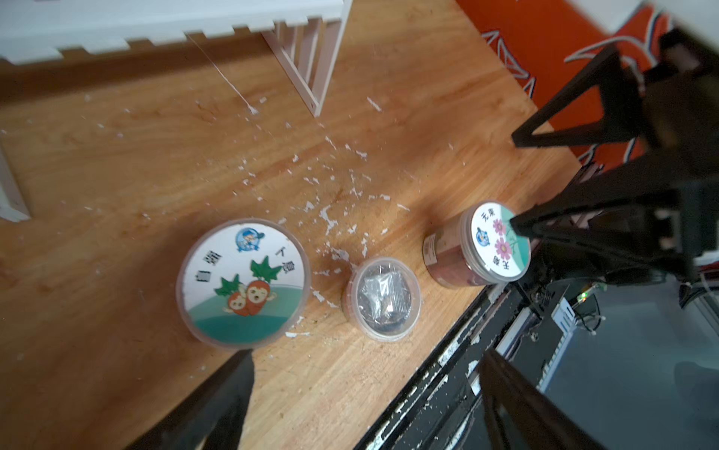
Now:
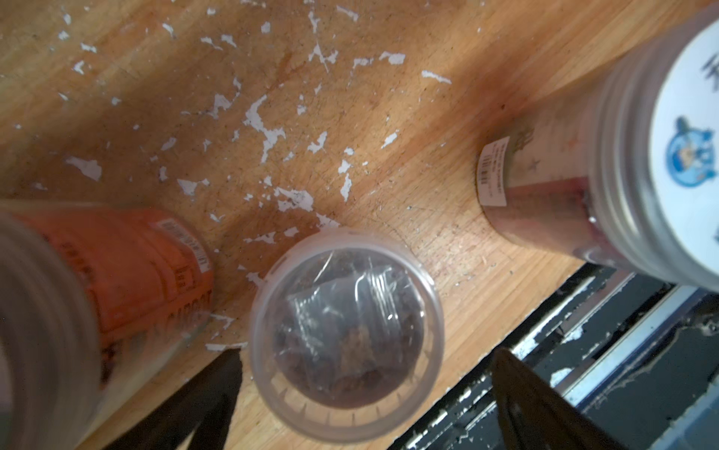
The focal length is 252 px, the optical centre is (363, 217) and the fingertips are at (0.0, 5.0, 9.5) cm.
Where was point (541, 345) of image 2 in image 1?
[461, 345]
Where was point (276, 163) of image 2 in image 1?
[333, 236]
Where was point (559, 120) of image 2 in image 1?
[450, 228]
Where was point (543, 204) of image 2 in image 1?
[449, 258]
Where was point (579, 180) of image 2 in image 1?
[459, 246]
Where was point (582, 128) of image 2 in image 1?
[457, 230]
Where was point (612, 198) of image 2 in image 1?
[467, 250]
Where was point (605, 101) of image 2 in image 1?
[461, 222]
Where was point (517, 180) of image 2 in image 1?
[440, 250]
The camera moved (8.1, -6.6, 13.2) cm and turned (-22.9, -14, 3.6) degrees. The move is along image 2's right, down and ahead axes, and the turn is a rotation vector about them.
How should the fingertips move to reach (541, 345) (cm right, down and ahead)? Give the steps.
In image 1: (461, 345)
Lens distortion: small
With the camera's turn undone = (461, 345) rotated by (22.9, 14, -3.6) degrees = (530, 235)
Parallax in y = 235 − 345 = -110 px
Pixels from centre = 235 − 217 = 18 px
Depth = (focal length × move down − pixels from centre × move ahead) ÷ parallax = (252 × (-6.6) − 18 × 13.2) ÷ (-110) = (-1663.2 − 237.6) ÷ (-110) = -1900.8 ÷ (-110) = 17.3 cm
Right of the camera ≈ 12.2 cm
Down from the camera ≈ 8.2 cm
Offset = (right, down, depth) − fingertips = (12.2, 8.2, 17.3) − (0.0, 5.0, 9.5) = (12.2, 3.2, 7.8) cm
Would closing now pinch that exact spot? no
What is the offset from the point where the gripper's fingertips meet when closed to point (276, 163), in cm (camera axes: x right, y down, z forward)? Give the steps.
In image 1: (333, 236)
Lens distortion: small
With the camera's turn undone = (333, 236) rotated by (22.9, 14, -3.6) degrees = (394, 132)
Parallax in x = 394 − 276 = 118 px
Pixels from centre = 394 − 363 = 31 px
Depth = (focal length × move right − pixels from centre × move ahead) ÷ parallax = (252 × 8.1 − 31 × 13.2) ÷ 118 = (2041.2 − 409.2) ÷ 118 = 1632 ÷ 118 = 13.8 cm
Right of the camera ≈ -4.8 cm
Down from the camera ≈ -2.8 cm
Offset = (right, down, depth) − fingertips = (-4.8, -2.8, 13.8) − (0.0, 5.0, 9.5) = (-4.8, -7.8, 4.3) cm
Would closing now pinch that exact spot? no
